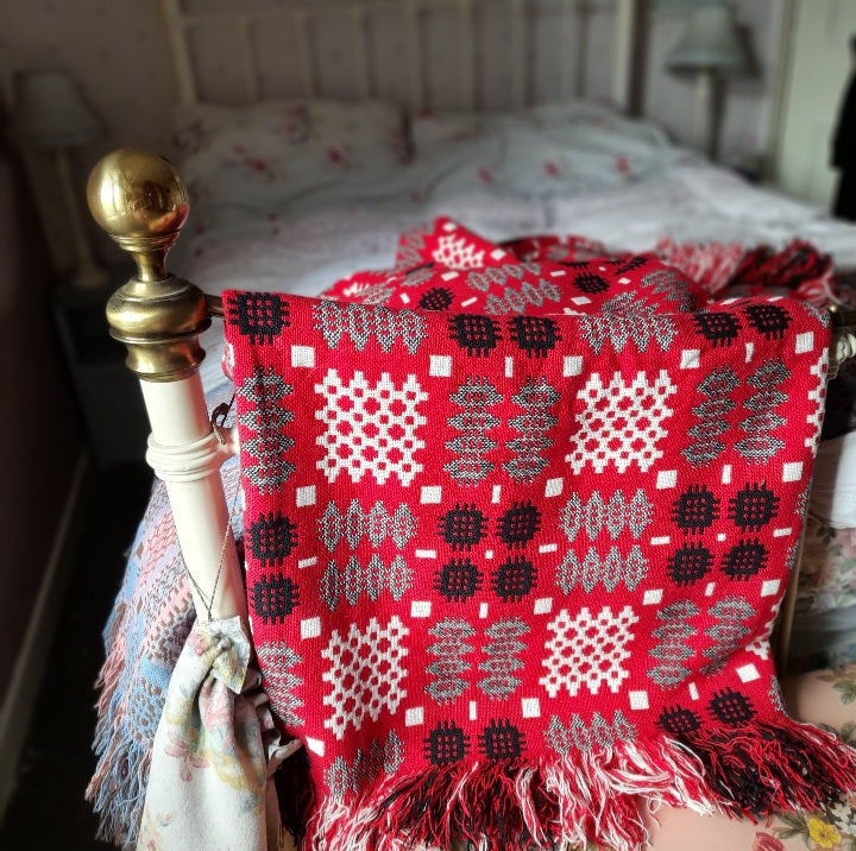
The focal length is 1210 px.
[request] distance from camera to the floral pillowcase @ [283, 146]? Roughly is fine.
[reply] About 2.8 m
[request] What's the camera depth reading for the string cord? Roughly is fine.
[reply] About 1.2 m
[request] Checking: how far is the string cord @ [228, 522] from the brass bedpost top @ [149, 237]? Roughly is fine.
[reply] About 0.3 m
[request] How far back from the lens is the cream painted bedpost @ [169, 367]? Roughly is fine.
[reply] About 1.1 m
